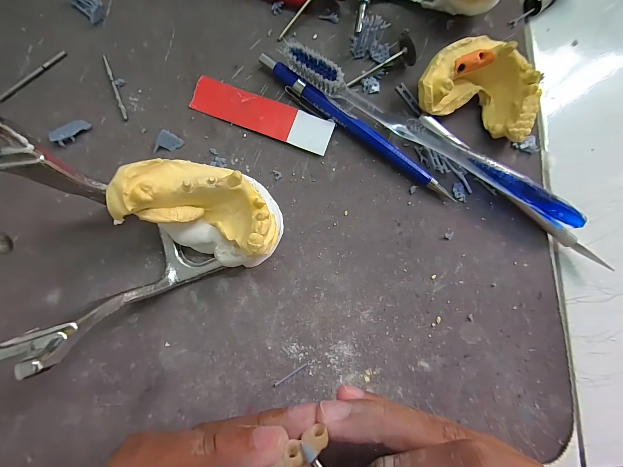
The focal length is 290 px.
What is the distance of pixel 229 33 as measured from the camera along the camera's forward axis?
0.180m

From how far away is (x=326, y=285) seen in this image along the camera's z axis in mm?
163

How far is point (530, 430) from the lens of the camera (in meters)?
0.157

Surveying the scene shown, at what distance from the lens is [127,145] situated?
16.6 cm

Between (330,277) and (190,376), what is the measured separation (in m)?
0.090

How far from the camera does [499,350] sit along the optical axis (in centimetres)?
16.3

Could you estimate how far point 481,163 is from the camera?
0.160m

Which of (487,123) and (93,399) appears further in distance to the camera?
(487,123)

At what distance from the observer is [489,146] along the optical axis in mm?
181

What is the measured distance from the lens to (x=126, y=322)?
0.499 ft

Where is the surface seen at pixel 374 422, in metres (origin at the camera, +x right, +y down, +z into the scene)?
(0.023, 0.069, 0.107)

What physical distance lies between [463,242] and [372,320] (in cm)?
7.1

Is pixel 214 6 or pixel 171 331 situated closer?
pixel 171 331

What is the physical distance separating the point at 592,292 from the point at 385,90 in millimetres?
175

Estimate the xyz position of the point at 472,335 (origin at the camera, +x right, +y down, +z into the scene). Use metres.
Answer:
(0.091, 0.057, 0.164)

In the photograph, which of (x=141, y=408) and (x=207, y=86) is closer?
(x=141, y=408)

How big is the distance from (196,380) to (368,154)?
157 mm

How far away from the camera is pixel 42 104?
6.49 inches

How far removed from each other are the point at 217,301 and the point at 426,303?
116 mm

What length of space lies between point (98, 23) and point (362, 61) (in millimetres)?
160

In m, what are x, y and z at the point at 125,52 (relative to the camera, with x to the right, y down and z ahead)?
(-0.111, -0.108, 0.174)
